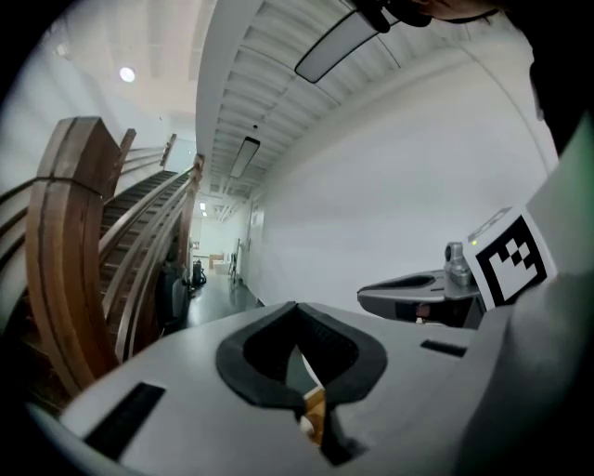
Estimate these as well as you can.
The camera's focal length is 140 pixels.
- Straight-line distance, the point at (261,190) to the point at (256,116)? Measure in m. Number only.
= 1.661
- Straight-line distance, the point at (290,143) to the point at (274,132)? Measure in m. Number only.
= 0.340
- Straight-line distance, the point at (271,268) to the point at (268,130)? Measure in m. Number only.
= 2.032
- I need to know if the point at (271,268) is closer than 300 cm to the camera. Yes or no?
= Yes
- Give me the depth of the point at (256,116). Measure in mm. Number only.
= 1446
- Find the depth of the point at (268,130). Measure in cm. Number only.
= 171.2
